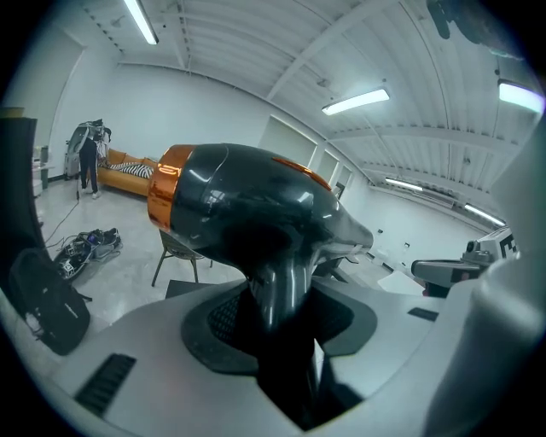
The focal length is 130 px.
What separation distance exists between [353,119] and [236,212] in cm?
312.1

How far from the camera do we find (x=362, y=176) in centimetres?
426.5

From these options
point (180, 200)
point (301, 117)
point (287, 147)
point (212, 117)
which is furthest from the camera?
point (287, 147)

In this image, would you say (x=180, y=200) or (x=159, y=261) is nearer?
(x=180, y=200)

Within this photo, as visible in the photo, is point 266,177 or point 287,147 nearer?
point 266,177

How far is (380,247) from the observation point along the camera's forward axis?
3.963 meters

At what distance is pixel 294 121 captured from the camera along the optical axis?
8.806 feet

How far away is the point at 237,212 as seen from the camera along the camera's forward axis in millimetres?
67

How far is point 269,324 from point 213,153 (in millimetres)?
111

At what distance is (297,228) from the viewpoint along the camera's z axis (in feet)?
0.229

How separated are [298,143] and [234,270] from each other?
3.152 m

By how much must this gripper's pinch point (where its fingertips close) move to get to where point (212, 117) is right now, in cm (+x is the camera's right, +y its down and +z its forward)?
(-121.1, -198.0, 187.0)

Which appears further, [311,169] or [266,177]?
[311,169]

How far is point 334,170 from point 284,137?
1.952 metres

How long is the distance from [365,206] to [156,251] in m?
6.473

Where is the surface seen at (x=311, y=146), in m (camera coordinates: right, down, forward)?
(0.994, -1.924, 3.185)

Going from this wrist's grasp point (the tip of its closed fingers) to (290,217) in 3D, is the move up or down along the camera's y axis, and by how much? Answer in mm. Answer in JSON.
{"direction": "up", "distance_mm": 53}

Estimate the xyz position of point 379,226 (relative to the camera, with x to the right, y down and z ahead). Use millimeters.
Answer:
(4103, 382, 4283)

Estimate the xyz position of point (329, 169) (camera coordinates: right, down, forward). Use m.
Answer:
(1.671, -1.462, 3.655)

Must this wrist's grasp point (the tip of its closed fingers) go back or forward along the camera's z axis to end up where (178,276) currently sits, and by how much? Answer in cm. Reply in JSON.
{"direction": "forward", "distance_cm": 88.2}

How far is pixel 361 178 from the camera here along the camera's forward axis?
4.293m

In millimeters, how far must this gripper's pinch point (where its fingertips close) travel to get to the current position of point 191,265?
1420

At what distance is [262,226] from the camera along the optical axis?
0.227 feet

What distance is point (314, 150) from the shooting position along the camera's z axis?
3257 millimetres

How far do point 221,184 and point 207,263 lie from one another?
1.475 metres

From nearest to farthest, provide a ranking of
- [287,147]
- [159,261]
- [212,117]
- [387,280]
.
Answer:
[159,261] → [387,280] → [212,117] → [287,147]

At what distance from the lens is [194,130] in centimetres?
193.4
